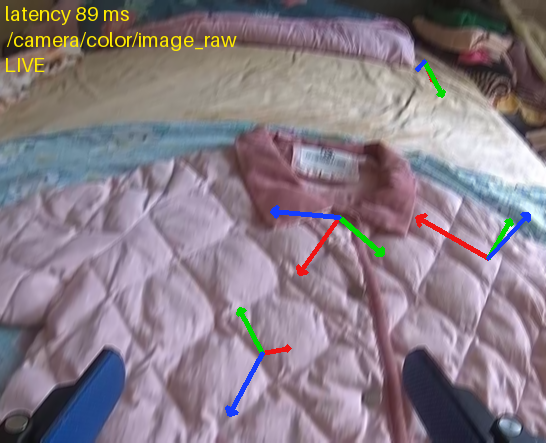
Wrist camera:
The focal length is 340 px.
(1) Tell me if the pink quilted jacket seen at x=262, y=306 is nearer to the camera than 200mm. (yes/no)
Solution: No.
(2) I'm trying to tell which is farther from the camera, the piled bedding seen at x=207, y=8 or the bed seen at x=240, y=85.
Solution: piled bedding
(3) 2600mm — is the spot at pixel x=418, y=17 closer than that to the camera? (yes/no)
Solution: Yes.
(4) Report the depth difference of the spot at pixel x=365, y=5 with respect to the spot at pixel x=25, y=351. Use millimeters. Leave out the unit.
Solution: 1315
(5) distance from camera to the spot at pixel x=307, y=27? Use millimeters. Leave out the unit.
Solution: 1022
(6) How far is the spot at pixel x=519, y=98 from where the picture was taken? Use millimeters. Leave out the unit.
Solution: 1278
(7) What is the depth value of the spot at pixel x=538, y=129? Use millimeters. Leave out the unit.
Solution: 1306
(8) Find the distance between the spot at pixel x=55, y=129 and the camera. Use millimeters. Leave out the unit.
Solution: 519
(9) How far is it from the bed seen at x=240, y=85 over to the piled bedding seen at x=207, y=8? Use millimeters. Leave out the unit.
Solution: 517
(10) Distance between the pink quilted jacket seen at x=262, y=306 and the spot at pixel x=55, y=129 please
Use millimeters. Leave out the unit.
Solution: 523
